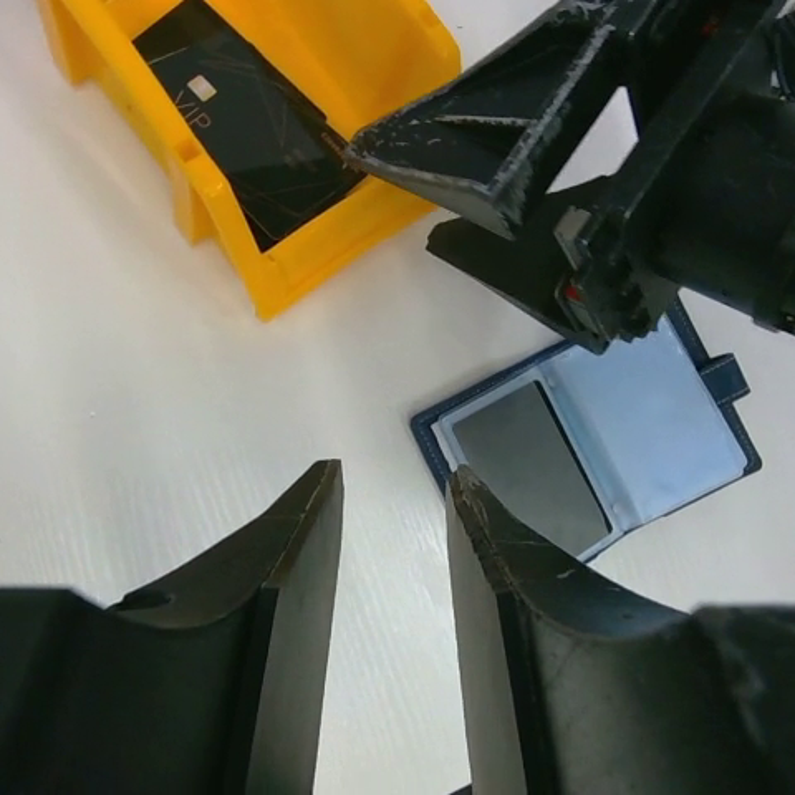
After going 0.5 m forward, am I still short of the orange bin at [361, 58]?
Answer:
no
Estimate the left/right move needed to align the gripper with the orange bin at [361, 58].
Answer:
0.013 m to the left
Should you shift left or right to be lined up with the black credit card at [265, 133]?
Answer:
left
From the fingertips, how far forward (along the gripper axis) is the black credit card at [265, 133]?
Answer:
0.213 m
